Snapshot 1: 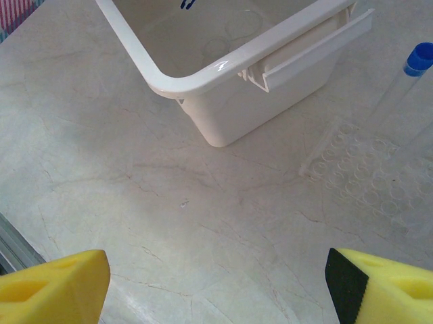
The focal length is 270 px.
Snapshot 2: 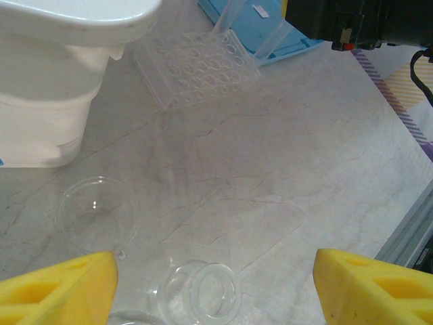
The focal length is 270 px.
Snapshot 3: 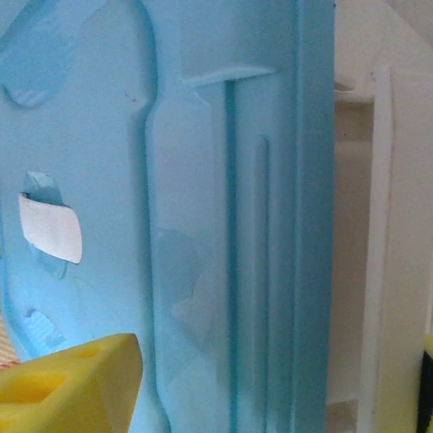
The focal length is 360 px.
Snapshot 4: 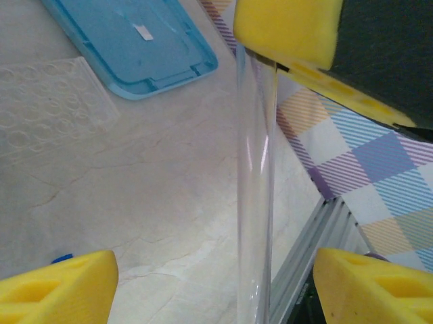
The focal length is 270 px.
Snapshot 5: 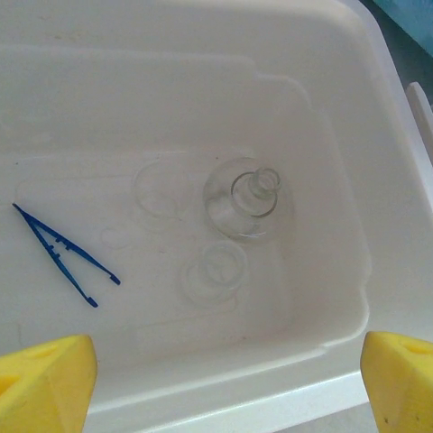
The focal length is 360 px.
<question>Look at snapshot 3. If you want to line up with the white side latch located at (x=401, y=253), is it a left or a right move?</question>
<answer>right</answer>
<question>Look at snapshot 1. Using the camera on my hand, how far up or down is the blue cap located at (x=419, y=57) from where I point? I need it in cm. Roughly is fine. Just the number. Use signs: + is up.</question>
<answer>+6</answer>
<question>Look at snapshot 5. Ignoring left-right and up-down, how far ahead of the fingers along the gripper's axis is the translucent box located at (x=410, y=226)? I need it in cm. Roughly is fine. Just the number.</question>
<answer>11</answer>
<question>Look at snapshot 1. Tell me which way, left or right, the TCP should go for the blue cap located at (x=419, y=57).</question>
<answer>right</answer>
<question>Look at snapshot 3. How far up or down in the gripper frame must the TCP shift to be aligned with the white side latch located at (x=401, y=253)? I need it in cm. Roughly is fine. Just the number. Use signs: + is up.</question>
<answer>+3</answer>
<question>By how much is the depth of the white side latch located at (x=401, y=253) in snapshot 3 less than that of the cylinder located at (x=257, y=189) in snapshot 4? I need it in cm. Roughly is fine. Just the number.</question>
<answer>3</answer>
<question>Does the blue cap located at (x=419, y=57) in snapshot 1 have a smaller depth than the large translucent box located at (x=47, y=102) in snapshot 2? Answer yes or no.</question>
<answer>no</answer>
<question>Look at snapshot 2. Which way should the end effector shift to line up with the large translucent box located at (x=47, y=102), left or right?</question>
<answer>left</answer>
